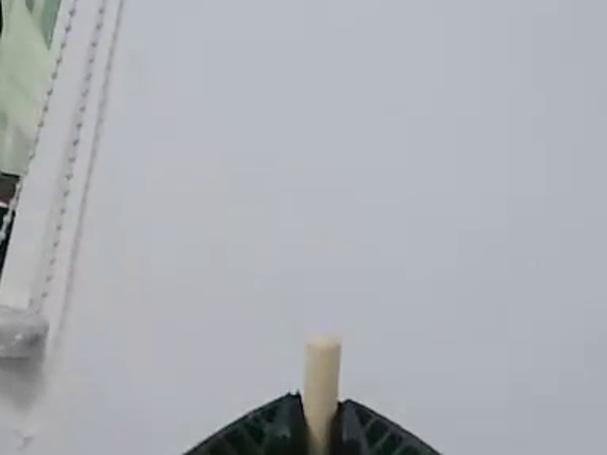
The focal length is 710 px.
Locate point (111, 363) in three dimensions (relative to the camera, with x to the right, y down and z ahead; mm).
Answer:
(-130, 93, 499)

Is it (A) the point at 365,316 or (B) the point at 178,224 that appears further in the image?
(B) the point at 178,224

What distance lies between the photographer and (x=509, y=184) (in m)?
0.367

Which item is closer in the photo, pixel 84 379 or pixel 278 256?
pixel 278 256

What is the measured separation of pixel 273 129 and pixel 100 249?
0.158m

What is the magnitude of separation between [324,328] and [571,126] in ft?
0.581

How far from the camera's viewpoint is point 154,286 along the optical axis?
19.24 inches

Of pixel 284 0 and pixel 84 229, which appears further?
pixel 84 229

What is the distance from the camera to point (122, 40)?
1.750ft

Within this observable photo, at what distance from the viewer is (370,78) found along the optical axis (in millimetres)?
421

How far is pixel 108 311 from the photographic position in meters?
0.507

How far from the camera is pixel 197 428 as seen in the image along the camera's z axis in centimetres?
45.5

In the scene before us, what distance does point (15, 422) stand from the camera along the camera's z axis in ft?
1.764

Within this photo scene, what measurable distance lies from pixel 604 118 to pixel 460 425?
0.567 ft

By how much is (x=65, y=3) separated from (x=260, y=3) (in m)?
0.176

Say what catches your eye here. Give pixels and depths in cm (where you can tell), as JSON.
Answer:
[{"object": "single held chopstick", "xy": [319, 381]}, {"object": "pale wall", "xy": [561, 126], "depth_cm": 35.5}]

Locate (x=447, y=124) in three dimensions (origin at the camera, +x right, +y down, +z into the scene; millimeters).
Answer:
(79, -57, 391)

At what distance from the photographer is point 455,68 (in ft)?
1.284
